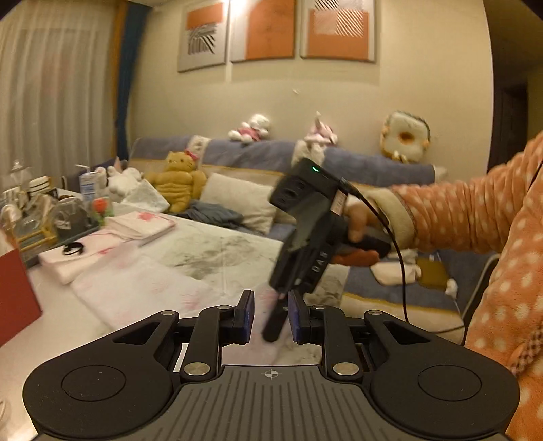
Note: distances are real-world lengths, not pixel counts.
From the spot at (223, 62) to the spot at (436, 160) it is 1.7m.
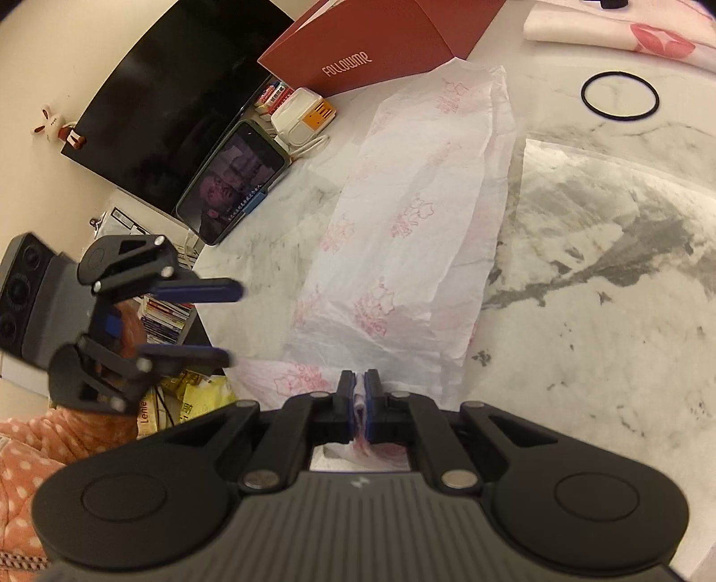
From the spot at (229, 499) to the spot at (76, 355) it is 0.2m.
